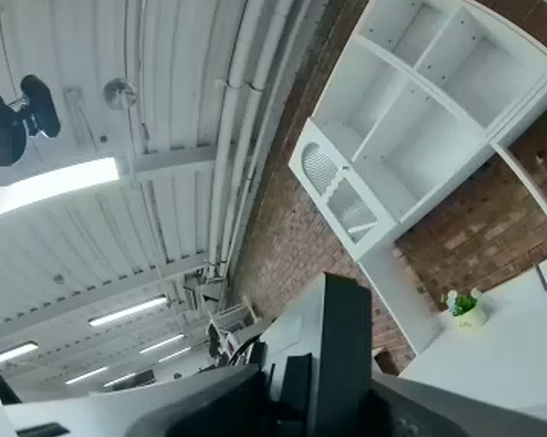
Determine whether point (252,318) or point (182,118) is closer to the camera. point (182,118)
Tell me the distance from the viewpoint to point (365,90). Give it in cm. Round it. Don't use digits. one hundred one centimetres
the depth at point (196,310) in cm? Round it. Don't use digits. four hundred forty-three centimetres
